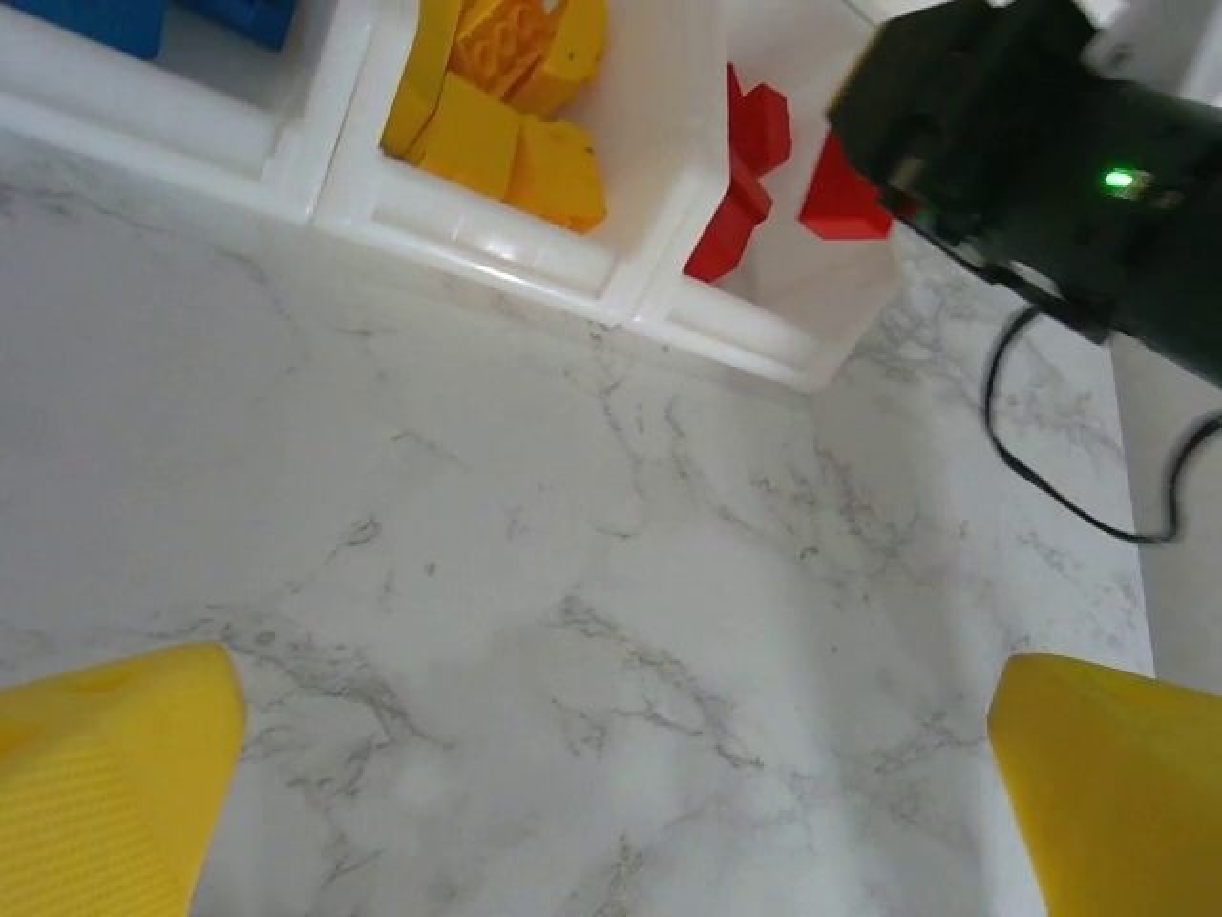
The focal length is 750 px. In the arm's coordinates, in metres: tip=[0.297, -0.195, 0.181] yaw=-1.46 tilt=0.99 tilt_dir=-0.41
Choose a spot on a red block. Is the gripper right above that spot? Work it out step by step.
Red block: at (842, 209)
Where the gripper would land: (277, 678)
Gap right in the picture ≈ 0.150 m
Gap up in the picture ≈ 0.169 m
Picture right, in the arm's axes = (cos(yaw), sin(yaw)) = (cos(-1.46), sin(-1.46)) = (0.111, -0.994)
Picture up, in the arm's axes = (-sin(yaw), cos(yaw)) = (0.994, 0.111)
Move = gap right × picture right + gap up × picture up = 0.150 × (0.111, -0.994) + 0.169 × (0.994, 0.111) = (0.185, -0.130) m
Target = tip + move = (0.297, -0.195) + (0.185, -0.130) = (0.482, -0.325) m
Length of the move = √(0.185² + (-0.130)²) = 0.226 m
Lined up (within 0.02 m)? 0.226 ≥ 0.02, so no
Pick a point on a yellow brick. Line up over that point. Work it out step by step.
Yellow brick: at (468, 142)
Where the gripper would land: (277, 678)
Gap right in the picture ≈ 0.031 m
Gap up in the picture ≈ 0.185 m
Picture right, in the arm's axes = (cos(yaw), sin(yaw)) = (cos(-1.46), sin(-1.46)) = (0.111, -0.994)
Picture up, in the arm's axes = (-sin(yaw), cos(yaw)) = (0.994, 0.111)
Move = gap right × picture right + gap up × picture up = 0.031 × (0.111, -0.994) + 0.185 × (0.994, 0.111) = (0.187, -0.010) m
Target = tip + move = (0.297, -0.195) + (0.187, -0.010) = (0.484, -0.205) m
Length of the move = √(0.187² + (-0.010)²) = 0.187 m
Lined up before the move (within 0.02 m)? 0.187 ≥ 0.02, so no
